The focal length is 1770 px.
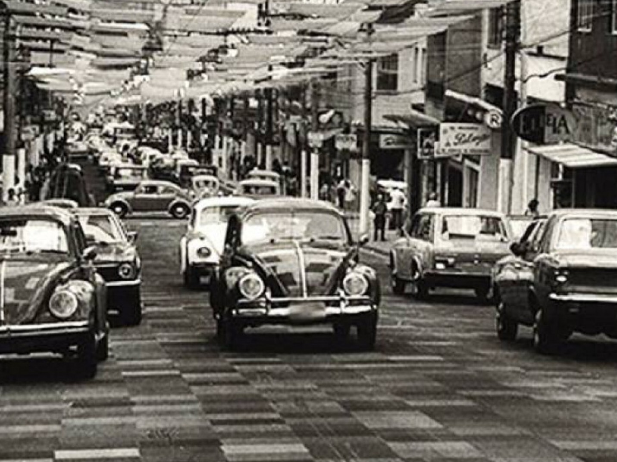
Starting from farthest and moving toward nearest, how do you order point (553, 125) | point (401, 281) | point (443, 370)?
point (553, 125)
point (401, 281)
point (443, 370)

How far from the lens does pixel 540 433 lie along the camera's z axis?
1385 cm

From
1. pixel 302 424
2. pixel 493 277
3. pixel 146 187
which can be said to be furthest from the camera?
pixel 146 187

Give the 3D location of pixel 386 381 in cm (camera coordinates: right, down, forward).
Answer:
(77, 149, 1752)

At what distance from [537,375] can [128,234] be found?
415 inches

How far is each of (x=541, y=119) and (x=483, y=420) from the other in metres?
27.3

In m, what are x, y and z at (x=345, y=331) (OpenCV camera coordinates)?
(0.45, 1.23, 21.63)

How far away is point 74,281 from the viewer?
717 inches

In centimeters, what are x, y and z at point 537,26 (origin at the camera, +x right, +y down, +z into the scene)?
(694, -620, 5393)

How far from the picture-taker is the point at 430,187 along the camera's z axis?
7235cm

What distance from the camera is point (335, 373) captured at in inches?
720

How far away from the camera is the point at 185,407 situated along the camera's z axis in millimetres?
15524

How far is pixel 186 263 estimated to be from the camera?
110 ft

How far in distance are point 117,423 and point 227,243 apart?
8391 millimetres

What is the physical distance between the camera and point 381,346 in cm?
2151

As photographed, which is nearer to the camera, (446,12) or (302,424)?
(302,424)

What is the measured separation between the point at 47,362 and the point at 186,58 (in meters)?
33.0

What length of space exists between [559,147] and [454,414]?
31.6 m

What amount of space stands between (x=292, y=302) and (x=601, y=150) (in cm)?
2391

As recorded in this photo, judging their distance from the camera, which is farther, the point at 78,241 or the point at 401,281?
the point at 401,281

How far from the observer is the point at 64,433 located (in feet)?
46.0

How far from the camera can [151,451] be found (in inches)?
511
